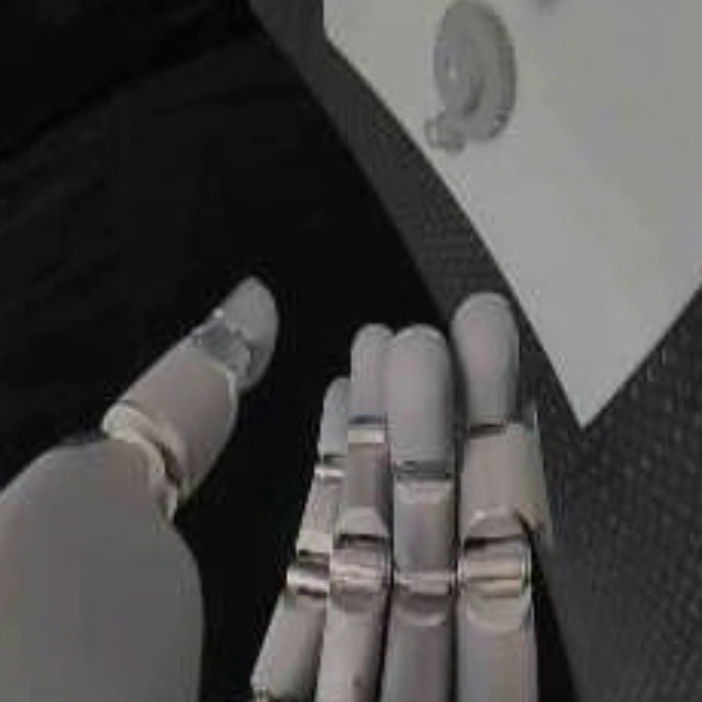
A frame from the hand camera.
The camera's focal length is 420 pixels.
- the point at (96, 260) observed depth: 91.7 centimetres
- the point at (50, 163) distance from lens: 114.0 centimetres
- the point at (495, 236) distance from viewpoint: 26.4 centimetres
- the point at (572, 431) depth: 23.6 centimetres
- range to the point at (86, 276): 89.4 centimetres
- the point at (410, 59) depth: 29.8 centimetres
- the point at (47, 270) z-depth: 90.9 centimetres
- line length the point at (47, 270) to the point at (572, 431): 117.3 centimetres
